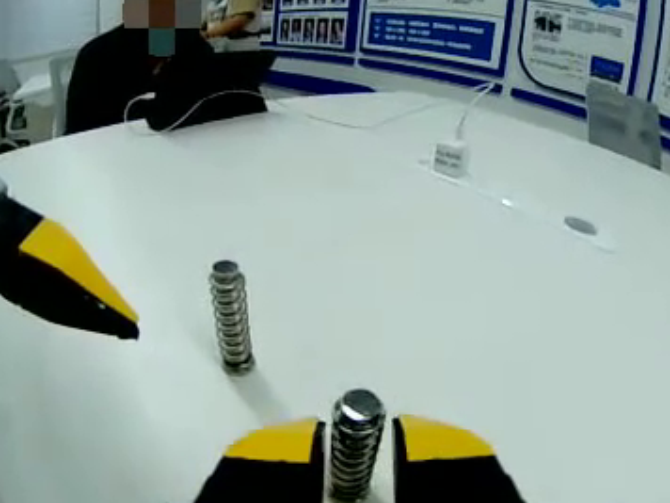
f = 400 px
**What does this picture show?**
A gripper with black and yellow fingers holds a spring-wrapped metal pin over a white table where a similar one stands, with a person sitting in the background.

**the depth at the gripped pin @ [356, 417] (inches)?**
Approximately 4.0 inches.

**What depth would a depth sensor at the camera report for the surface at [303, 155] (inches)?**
Approximately 19.1 inches.

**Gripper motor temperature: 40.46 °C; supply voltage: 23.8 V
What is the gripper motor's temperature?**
40.46 °C

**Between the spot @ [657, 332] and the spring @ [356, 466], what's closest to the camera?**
The spring.

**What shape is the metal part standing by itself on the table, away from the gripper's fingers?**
A thin upright cylinder

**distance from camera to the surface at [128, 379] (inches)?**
Approximately 6.7 inches.

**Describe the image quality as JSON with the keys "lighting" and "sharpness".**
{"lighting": "bright", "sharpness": "slightly soft"}

